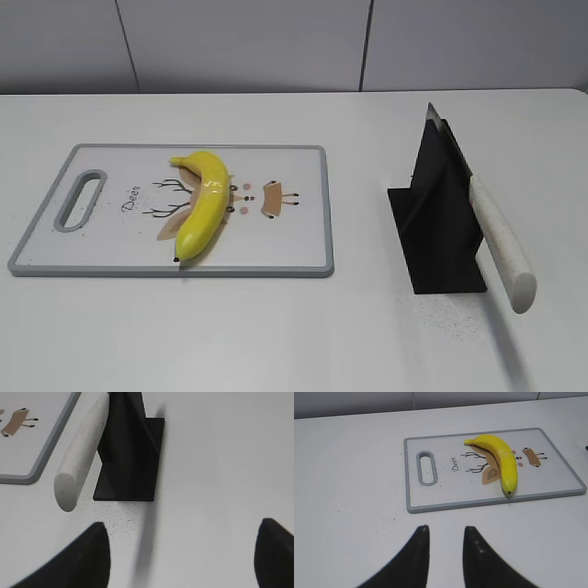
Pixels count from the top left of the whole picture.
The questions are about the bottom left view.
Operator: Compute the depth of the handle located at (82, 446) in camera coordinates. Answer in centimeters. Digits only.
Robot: 25.2
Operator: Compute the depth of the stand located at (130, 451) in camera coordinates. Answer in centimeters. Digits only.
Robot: 39.0
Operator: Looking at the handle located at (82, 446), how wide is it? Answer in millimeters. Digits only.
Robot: 21
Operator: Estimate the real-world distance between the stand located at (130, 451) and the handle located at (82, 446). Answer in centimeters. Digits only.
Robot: 13.9
